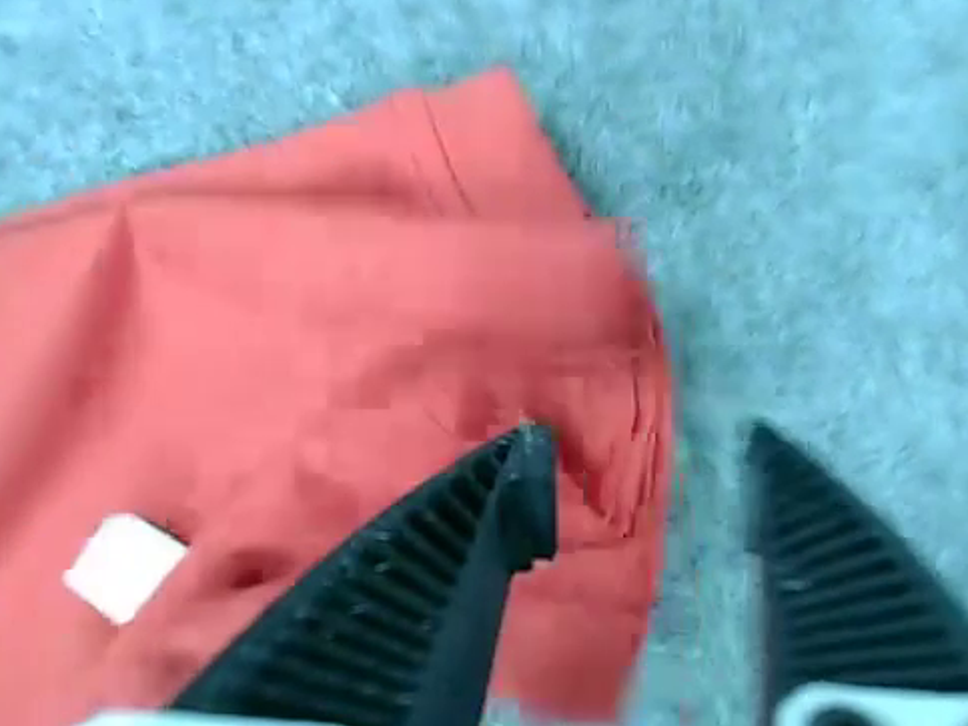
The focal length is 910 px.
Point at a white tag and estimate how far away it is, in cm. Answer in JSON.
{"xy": [125, 564], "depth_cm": 19.6}
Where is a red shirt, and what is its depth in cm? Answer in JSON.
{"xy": [277, 353], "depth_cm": 20.7}
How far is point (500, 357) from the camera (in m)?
0.214
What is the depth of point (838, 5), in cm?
24.7
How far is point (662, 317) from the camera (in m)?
0.229
